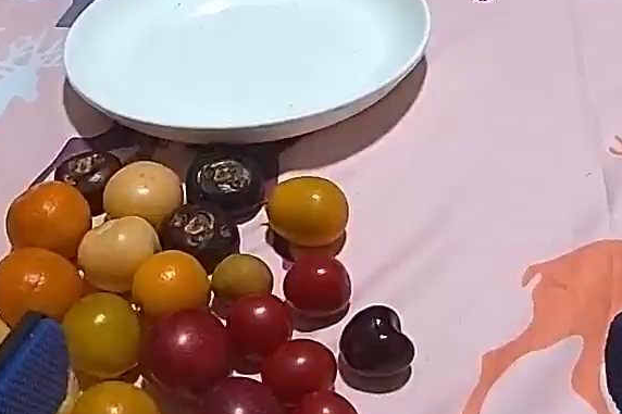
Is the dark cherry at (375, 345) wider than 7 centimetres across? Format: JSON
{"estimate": false}
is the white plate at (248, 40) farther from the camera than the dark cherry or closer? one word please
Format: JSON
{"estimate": "farther"}
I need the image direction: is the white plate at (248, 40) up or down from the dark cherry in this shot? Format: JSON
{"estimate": "up"}
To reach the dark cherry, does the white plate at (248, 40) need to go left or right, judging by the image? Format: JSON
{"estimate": "right"}
